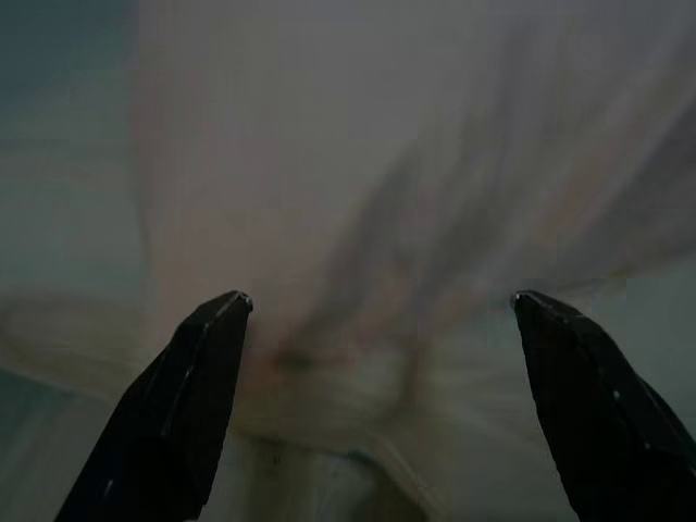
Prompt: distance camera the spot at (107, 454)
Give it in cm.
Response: around 6.4 centimeters

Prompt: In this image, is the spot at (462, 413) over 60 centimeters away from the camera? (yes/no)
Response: no

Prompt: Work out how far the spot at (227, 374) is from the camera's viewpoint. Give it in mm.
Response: around 95 millimeters

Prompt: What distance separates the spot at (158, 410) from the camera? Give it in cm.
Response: around 7.1 centimeters

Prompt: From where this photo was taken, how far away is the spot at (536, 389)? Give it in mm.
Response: around 101 millimeters

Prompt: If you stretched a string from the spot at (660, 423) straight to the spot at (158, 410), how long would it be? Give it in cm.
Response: around 8.0 centimeters

